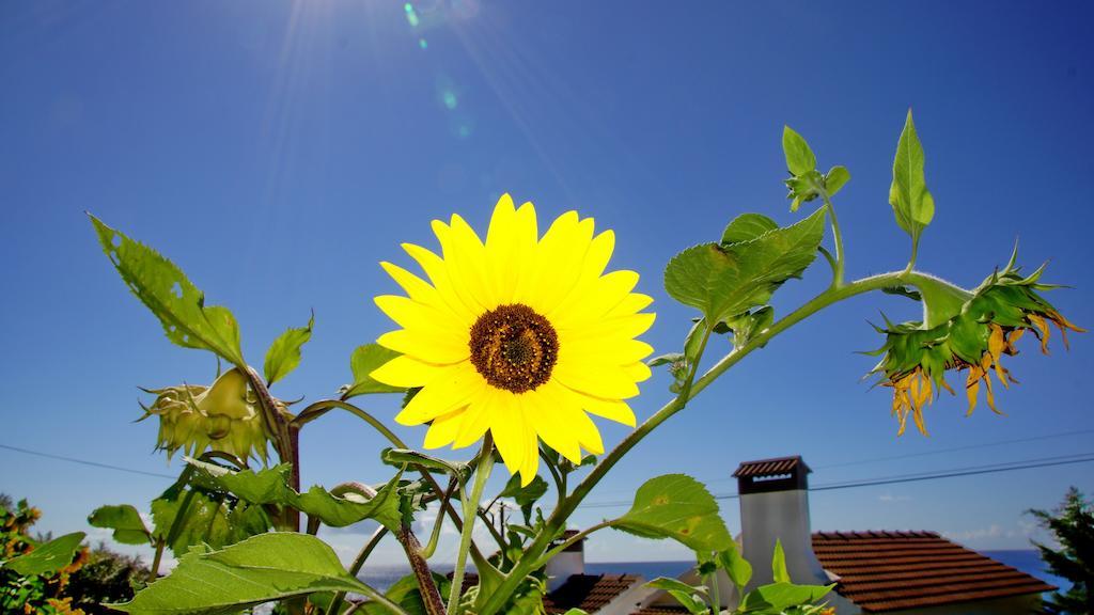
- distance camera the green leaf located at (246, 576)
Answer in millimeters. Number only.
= 424
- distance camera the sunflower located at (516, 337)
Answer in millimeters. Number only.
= 519
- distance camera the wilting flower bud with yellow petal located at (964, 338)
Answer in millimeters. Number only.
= 558
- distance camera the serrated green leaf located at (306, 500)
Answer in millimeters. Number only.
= 449
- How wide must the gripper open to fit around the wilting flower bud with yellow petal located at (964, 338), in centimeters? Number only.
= 9.4
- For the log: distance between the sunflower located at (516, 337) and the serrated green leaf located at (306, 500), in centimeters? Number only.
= 14.7
